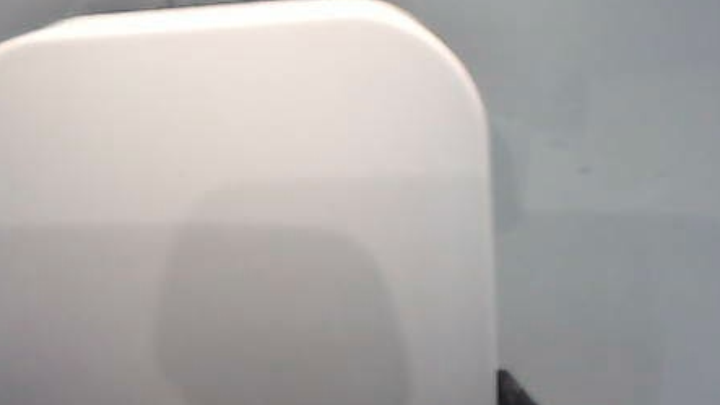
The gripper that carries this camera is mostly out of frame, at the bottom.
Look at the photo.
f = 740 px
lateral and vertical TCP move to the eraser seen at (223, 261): 0.3cm left, then 2.6cm up
